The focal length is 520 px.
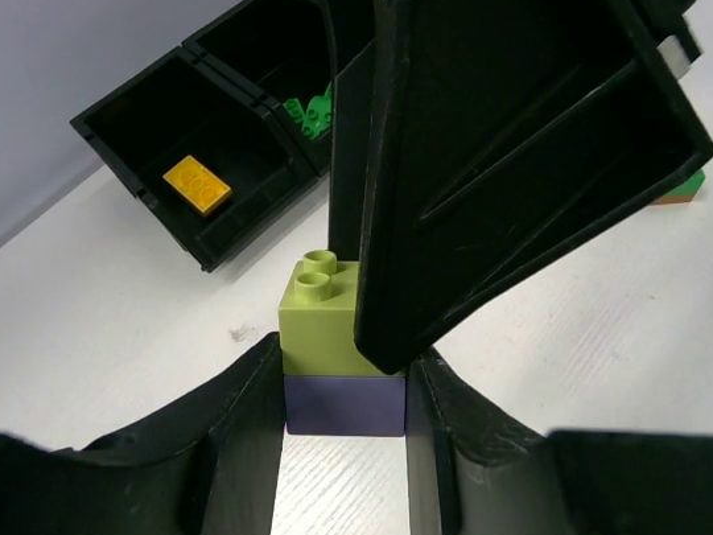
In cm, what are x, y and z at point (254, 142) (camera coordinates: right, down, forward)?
(-9.3, -11.3, 47.4)

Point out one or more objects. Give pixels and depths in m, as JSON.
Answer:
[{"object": "purple brick", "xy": [345, 406], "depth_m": 0.129}]

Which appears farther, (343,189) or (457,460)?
(343,189)

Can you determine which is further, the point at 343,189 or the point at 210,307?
the point at 210,307

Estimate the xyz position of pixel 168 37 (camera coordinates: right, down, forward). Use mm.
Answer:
(-197, -240, 547)

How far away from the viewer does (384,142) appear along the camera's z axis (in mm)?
96

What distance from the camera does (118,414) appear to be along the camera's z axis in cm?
38.3

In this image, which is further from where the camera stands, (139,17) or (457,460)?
(139,17)

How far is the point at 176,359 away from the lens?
39.9cm

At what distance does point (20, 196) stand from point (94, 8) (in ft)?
0.641

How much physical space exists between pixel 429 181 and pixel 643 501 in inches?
3.04

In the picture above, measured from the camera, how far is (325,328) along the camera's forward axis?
124 millimetres

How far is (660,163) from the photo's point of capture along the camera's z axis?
0.097 metres

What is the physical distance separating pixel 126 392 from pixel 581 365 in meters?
0.333

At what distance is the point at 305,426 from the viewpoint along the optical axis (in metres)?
0.132

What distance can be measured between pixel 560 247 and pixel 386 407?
57 millimetres

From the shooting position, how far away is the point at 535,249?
0.108 meters

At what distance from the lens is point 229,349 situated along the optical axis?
0.395m
